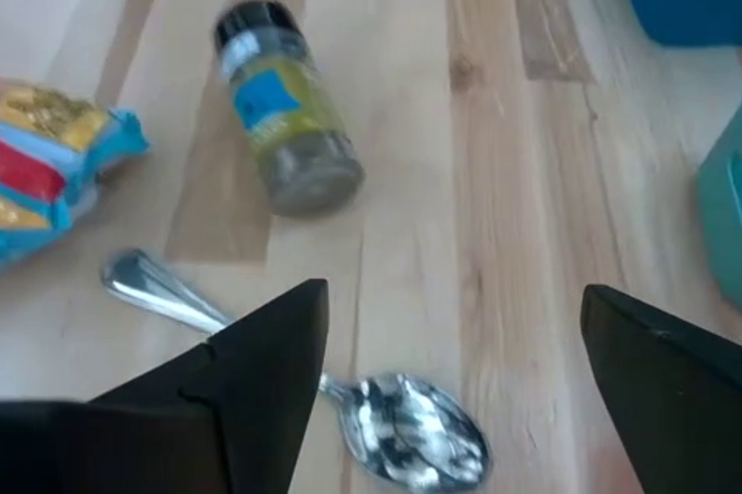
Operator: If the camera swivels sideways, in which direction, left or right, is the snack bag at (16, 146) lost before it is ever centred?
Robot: right
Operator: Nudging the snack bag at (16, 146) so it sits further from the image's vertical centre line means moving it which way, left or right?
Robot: left
